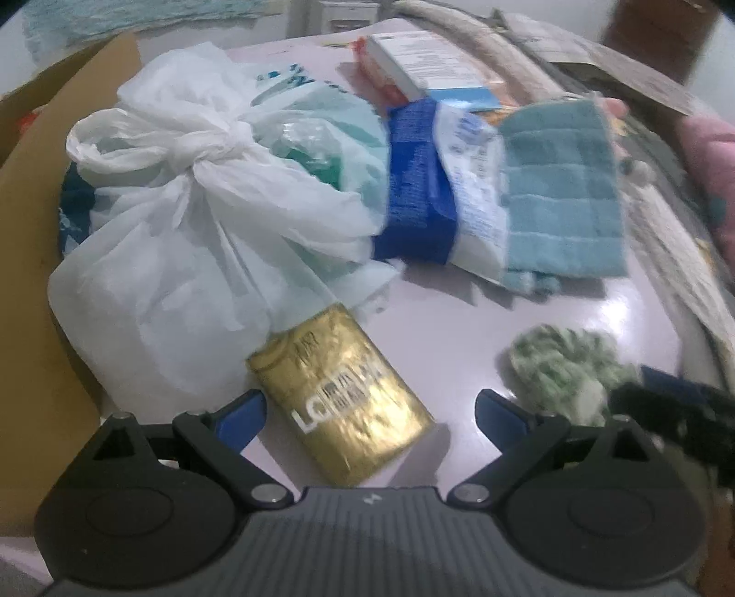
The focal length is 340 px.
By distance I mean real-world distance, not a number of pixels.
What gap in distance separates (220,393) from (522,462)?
12.2 cm

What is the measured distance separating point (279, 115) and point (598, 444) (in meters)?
0.175

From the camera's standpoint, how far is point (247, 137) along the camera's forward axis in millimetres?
117

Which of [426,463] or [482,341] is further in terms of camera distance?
[482,341]

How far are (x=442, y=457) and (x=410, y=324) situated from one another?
0.077 metres

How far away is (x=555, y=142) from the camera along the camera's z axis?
20.8 centimetres

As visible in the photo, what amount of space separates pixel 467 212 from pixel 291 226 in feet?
0.332

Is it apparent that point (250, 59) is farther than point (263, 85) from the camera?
Yes

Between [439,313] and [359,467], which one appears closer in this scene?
[359,467]

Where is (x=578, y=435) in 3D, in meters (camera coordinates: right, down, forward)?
(0.059, 0.035, 0.080)

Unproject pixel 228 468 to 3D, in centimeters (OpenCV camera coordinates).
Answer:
(-3.2, 3.5, 6.7)

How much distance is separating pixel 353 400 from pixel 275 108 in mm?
141

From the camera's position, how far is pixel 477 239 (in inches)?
7.11

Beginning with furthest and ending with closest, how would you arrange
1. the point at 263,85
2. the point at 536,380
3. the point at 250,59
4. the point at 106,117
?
the point at 250,59 → the point at 536,380 → the point at 263,85 → the point at 106,117

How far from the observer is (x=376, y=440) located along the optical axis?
0.442 feet

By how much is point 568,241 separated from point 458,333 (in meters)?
0.102

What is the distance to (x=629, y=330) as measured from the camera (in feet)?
0.686

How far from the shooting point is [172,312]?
0.390ft

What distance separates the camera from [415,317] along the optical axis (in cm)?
19.9

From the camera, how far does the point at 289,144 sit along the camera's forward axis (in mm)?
134

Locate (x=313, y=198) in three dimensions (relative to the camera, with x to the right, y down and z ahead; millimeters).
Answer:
(-23, -46, 130)

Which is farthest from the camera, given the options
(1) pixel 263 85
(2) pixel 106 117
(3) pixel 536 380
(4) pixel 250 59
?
(4) pixel 250 59

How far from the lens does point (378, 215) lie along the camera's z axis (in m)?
0.168
